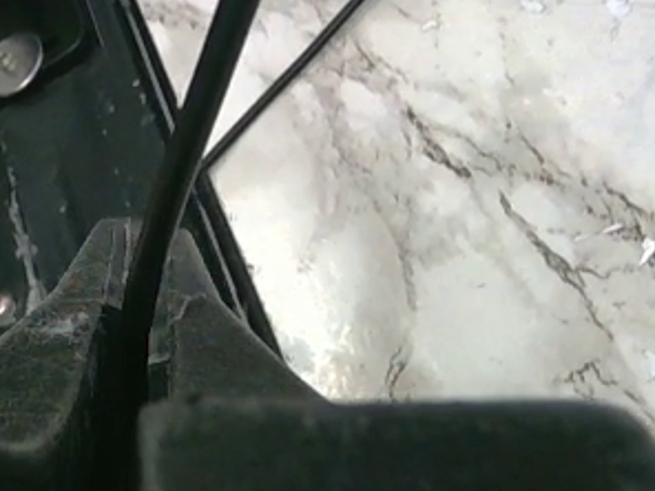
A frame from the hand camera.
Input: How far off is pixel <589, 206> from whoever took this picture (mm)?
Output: 243 mm.
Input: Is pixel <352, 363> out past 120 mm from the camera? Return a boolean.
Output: True
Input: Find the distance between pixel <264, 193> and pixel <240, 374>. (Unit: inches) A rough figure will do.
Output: 8 in.
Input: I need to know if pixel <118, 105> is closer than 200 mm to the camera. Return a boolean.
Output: False
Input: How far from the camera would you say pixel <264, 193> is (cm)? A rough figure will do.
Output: 28 cm.
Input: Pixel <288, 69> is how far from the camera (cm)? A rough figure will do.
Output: 29 cm.
